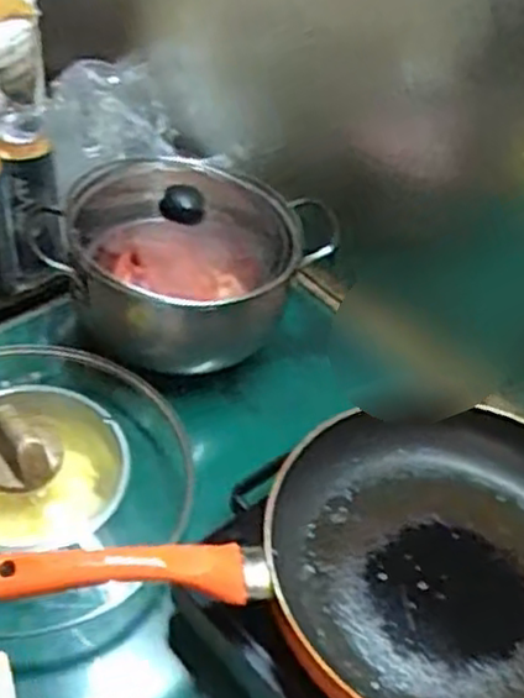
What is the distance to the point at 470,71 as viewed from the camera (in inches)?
43.57

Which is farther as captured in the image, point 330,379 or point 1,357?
point 330,379

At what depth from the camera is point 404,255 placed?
1.142 m

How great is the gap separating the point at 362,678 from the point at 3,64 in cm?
67.5

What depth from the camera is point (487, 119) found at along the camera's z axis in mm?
1158

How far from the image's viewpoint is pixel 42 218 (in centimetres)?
87.0

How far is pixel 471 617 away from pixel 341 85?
2.383ft

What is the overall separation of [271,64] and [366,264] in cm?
28.5

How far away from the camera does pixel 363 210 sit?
124.8 cm

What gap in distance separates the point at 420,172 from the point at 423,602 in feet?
2.371

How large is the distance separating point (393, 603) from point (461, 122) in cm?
73.3

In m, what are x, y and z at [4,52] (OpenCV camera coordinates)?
(-0.261, -0.300, 0.862)

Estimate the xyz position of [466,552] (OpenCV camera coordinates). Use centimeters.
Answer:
(15.8, 15.8, 67.6)

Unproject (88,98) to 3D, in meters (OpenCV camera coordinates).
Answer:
(-0.202, -0.291, 0.994)

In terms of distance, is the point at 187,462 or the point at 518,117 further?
the point at 518,117

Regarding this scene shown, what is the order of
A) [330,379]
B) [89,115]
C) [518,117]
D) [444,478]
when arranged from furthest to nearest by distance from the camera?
[518,117] > [89,115] > [330,379] > [444,478]

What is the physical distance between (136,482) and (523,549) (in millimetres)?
340

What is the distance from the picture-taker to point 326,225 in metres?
0.902

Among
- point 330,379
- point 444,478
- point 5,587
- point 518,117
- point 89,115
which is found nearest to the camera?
point 5,587

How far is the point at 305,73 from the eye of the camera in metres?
1.103

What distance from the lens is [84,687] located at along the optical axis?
64.2 cm

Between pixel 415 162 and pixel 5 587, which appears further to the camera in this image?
pixel 415 162

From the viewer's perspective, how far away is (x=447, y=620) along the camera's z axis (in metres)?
0.628
